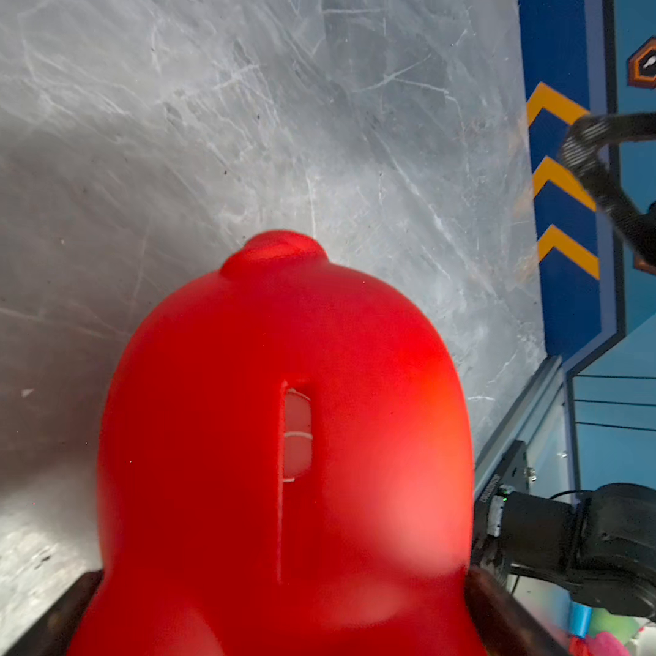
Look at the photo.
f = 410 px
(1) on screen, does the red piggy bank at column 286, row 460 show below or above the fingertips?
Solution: above
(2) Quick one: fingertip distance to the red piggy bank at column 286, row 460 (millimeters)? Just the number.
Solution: 40
